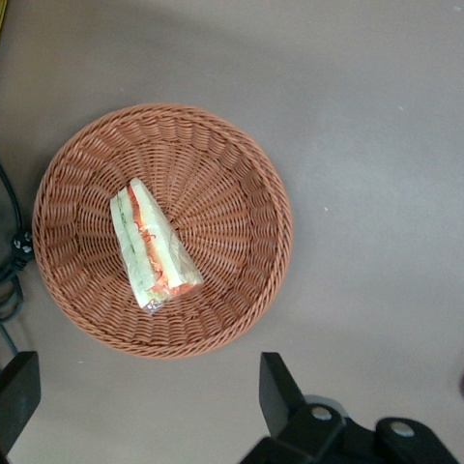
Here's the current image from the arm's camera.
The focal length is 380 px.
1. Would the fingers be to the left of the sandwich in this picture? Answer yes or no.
No.
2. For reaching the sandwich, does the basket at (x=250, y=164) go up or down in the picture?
Down.
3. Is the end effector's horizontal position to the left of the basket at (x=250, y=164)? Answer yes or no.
Yes.
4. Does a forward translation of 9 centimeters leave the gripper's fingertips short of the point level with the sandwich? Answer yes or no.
Yes.
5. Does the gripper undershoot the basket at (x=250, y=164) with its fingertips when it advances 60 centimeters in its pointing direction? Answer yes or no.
No.
